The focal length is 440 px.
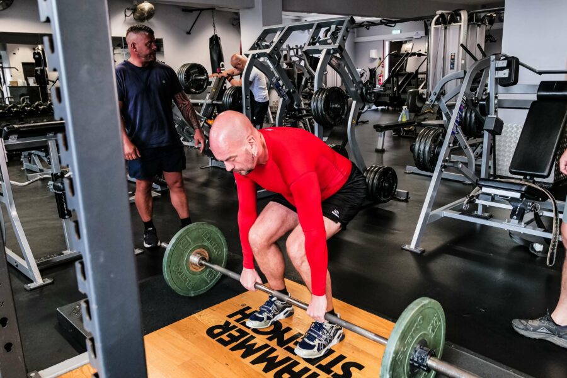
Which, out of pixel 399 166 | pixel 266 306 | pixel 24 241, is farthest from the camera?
pixel 399 166

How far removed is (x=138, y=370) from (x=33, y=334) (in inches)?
68.4

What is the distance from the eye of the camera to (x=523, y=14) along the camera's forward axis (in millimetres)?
4285

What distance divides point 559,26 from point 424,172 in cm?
189

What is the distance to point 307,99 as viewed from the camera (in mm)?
8656

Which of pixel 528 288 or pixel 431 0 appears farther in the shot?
pixel 431 0

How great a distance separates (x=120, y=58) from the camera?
761cm

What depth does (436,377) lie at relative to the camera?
1654mm

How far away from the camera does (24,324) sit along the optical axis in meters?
2.15

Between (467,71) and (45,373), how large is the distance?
2.93m

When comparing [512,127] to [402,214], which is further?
[512,127]

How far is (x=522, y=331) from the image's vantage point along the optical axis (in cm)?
192

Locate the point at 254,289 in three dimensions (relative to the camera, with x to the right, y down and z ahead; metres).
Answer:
(-0.12, 0.43, 1.88)

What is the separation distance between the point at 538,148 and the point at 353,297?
1408mm

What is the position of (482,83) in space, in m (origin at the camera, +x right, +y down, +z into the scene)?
(1.56, -0.82, 3.42)

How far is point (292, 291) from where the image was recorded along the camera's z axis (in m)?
2.31

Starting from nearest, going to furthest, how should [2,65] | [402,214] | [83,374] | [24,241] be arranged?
[83,374] < [24,241] < [402,214] < [2,65]

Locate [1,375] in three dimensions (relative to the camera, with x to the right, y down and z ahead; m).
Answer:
(-0.72, 0.48, 1.13)

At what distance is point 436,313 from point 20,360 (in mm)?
1250

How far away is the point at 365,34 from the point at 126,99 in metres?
13.3

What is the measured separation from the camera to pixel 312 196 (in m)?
1.52

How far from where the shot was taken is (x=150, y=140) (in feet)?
9.02
